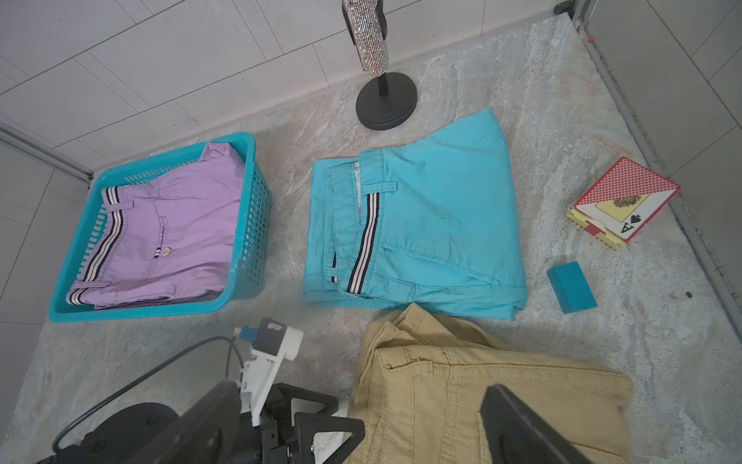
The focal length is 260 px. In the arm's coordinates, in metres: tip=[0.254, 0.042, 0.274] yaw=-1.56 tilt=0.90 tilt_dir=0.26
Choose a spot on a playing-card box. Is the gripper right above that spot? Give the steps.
Playing-card box: pixel (625, 202)
Where the gripper would land: (424, 365)
Offset right in the image: about 0.255 m
Offset up in the image: about 0.174 m
Image right, in the arm's axes = (cos(yaw), sin(yaw)) = (cos(-1.56), sin(-1.56)) = (0.011, -1.000)
Image up, in the arm's axes = (-sin(yaw), cos(yaw)) = (1.000, 0.011)
Move = offset right * image right + offset up * image up = 0.255 * (0.011, -1.000) + 0.174 * (1.000, 0.011) = (0.177, -0.253) m
Goal = tip + move = (0.254, 0.042) + (0.177, -0.253) = (0.431, -0.211) m
Length of the move = sqrt(0.177^2 + (-0.253)^2) = 0.309 m
Lined up (within 0.02 m)? 0.309 >= 0.02, so no
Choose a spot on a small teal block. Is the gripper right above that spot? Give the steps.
Small teal block: pixel (572, 287)
Where the gripper would land: (424, 365)
Offset right in the image: about 0.174 m
Offset up in the image: about 0.079 m
Image right, in the arm's axes = (cos(yaw), sin(yaw)) = (cos(-1.56), sin(-1.56)) = (0.011, -1.000)
Image up, in the arm's axes = (-sin(yaw), cos(yaw)) = (1.000, 0.011)
Move = offset right * image right + offset up * image up = 0.174 * (0.011, -1.000) + 0.079 * (1.000, 0.011) = (0.081, -0.173) m
Goal = tip + move = (0.254, 0.042) + (0.081, -0.173) = (0.335, -0.131) m
Length of the move = sqrt(0.081^2 + (-0.173)^2) = 0.191 m
Lined up (within 0.02 m)? 0.191 >= 0.02, so no
